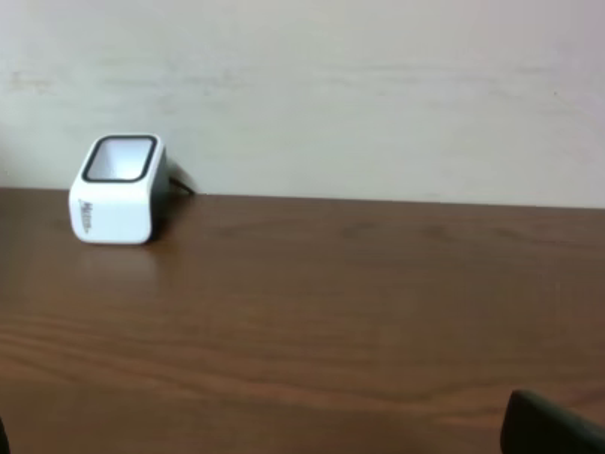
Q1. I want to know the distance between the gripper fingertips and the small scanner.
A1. 0.428 m

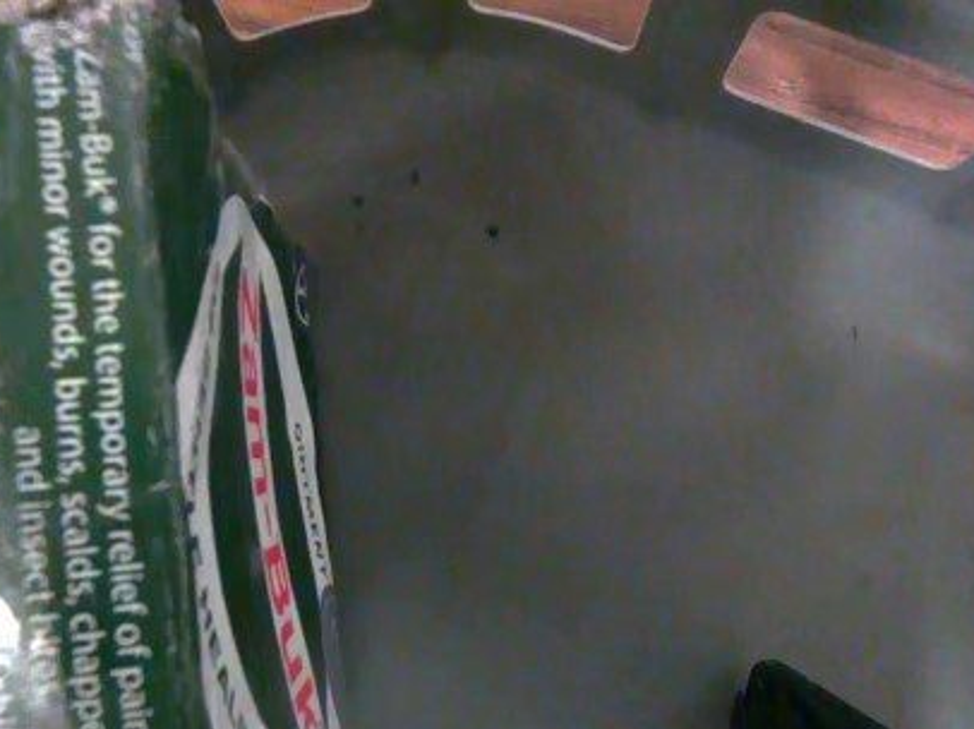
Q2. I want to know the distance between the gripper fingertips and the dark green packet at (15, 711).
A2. 0.059 m

